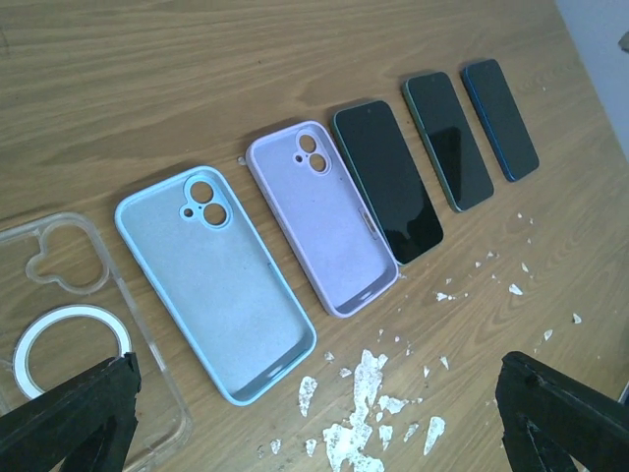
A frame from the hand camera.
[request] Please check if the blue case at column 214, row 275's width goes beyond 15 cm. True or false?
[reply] False.
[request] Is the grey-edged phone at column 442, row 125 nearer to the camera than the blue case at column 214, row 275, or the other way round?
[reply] The blue case.
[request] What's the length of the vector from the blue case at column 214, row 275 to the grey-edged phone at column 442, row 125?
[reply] 28.4 cm.
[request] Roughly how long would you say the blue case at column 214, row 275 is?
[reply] 15.2 cm.
